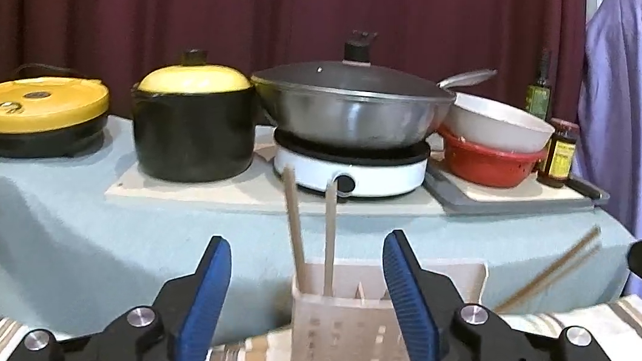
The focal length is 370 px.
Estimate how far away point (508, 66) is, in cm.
93.6
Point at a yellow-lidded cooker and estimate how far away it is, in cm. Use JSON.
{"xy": [37, 120], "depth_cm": 47.6}
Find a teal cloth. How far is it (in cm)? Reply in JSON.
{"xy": [58, 229], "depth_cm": 42.4}
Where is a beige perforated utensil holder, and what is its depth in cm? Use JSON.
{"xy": [362, 341], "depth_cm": 28.1}
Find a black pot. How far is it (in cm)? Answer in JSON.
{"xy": [194, 126], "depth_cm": 53.5}
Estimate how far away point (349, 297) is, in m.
0.334
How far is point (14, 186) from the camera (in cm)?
42.2
